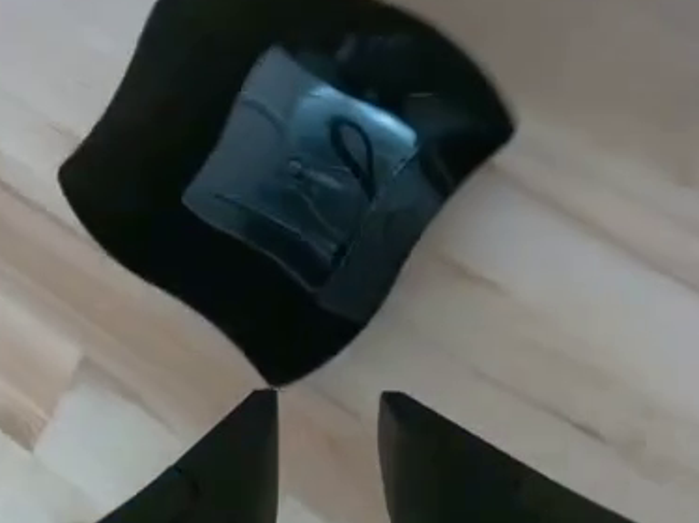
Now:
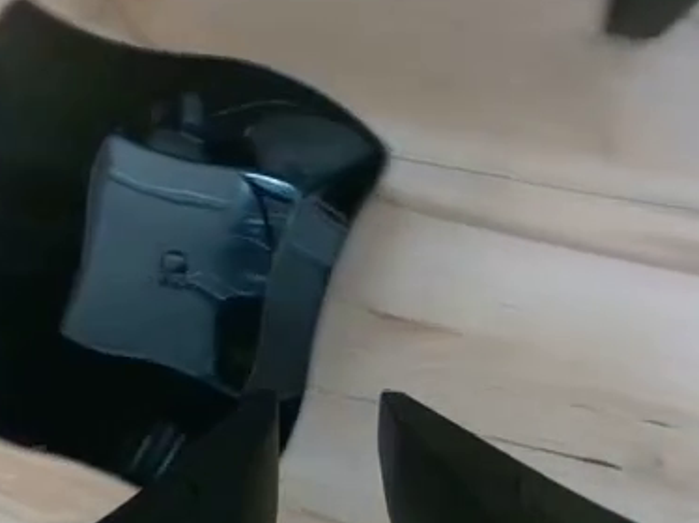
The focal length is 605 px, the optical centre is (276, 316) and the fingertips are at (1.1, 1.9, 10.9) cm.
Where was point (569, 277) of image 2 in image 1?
[618, 276]
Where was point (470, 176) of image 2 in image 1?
[569, 169]
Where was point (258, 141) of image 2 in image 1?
[400, 86]
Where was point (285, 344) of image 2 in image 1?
[366, 263]
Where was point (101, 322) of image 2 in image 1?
[216, 200]
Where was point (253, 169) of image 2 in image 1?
[386, 108]
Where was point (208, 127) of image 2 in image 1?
[355, 63]
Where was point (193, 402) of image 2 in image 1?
[275, 285]
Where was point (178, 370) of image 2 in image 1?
[269, 257]
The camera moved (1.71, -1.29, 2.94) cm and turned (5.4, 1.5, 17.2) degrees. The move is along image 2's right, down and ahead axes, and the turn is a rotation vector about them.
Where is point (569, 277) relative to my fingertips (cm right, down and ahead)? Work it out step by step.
In image 1: (618, 276)
Lens distortion: small
With the camera's turn undone = (618, 276) rotated by (-5.4, -1.5, -17.2) degrees = (577, 238)
Disparity in y = 238 - 277 = -39 px
Pixels from centre = 238 - 316 = -78 px
Depth = (focal length × move down - pixels from centre × move ahead) / disparity = (605 × (-1.29) - (-78) × 2.94) / (-39) = (-780.45 - (-229.32)) / (-39) = -551.13 / (-39) = 14.1 cm
Right of the camera = (x - centre x) × depth / focal length = (569 - 276) × 14.1 / 605 = 6.8 cm
Down from the camera = (y - centre y) × depth / focal length = (277 - 316) × 14.1 / 605 = -0.9 cm
From the fingertips = (right, down, depth) - fingertips = (6.8, -0.9, 14.1) - (1.1, 1.9, 10.9) = (5.7, -2.8, 3.2) cm
Between the fingers? no
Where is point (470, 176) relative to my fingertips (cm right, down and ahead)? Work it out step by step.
In image 1: (569, 169)
Lens distortion: small
With the camera's turn undone = (569, 169) rotated by (-5.4, -1.5, -17.2) degrees = (497, 154)
Disparity in x = 497 - 470 = 27 px
Pixels from centre = 497 - 276 = 221 px
Depth = (focal length × move right - pixels from centre × move ahead) / disparity = (605 × 1.71 - 221 × 2.94) / 27 = (1034.55 - 649.74) / 27 = 384.81 / 27 = 14.3 cm
Right of the camera = (x - centre x) × depth / focal length = (470 - 276) × 14.3 / 605 = 4.6 cm
Down from the camera = (y - centre y) × depth / focal length = (176 - 316) × 14.3 / 605 = -3.3 cm
From the fingertips = (right, down, depth) - fingertips = (4.6, -3.3, 14.3) - (1.1, 1.9, 10.9) = (3.5, -5.2, 3.4) cm
Between the fingers? no
